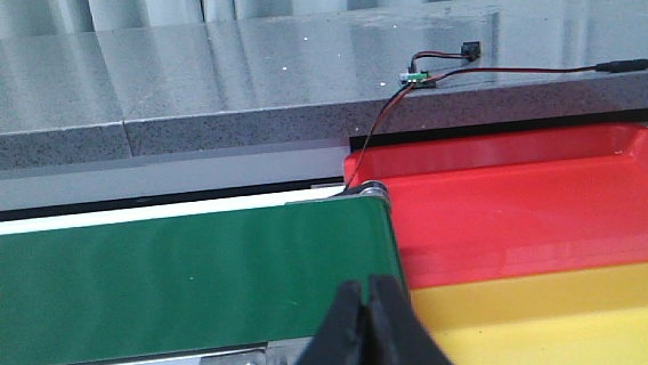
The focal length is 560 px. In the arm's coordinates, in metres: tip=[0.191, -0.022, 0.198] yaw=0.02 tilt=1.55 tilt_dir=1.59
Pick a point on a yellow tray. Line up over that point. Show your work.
Yellow tray: at (607, 359)
Going straight down, the gripper lands: below the picture
Error right in the picture ≈ 0.129 m
Error up in the picture ≈ 0.183 m
Picture right, in the arm's axes = (cos(yaw), sin(yaw)) = (cos(0.02), sin(0.02)) = (1.000, 0.020)
Picture up, in the arm's axes = (-sin(yaw), cos(yaw)) = (-0.020, 1.000)
Move = error right × picture right + error up × picture up = 0.129 × (1.000, 0.020) + 0.183 × (-0.020, 1.000) = (0.125, 0.186) m
Target = tip + move = (0.191, -0.022) + (0.125, 0.186) = (0.316, 0.164) m
Distance to move = √(0.125² + 0.186²) = 0.224 m
Lined up to begin with (within 0.02 m)? 0.224 ≥ 0.02, so no
